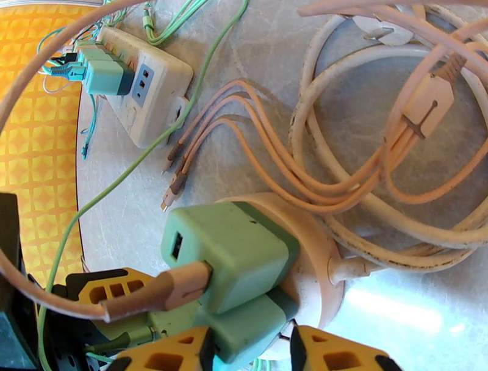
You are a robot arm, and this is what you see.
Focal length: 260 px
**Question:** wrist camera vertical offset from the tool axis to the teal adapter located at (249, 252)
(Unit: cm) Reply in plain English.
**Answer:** For the arm to point straight at the teal adapter located at (249, 252), its up/down shift in the gripper's own frame is 2.5 centimetres up.

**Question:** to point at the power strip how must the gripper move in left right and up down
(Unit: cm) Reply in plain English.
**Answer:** For the TCP to aim directly at the power strip, the required in-plane correction is 8.2 centimetres left and 6.5 centimetres up.

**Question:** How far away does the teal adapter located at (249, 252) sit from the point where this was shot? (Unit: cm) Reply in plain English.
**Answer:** The distance between the lens and the teal adapter located at (249, 252) is 9.2 centimetres.

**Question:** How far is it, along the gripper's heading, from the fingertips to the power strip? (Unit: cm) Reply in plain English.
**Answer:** In the pointing direction, the distance still to close between the jaws and the power strip is 13.9 centimetres.

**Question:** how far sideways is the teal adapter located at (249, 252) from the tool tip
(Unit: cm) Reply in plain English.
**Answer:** The lateral shift required before the jaws line up with the teal adapter located at (249, 252) is 0.3 centimetres left.

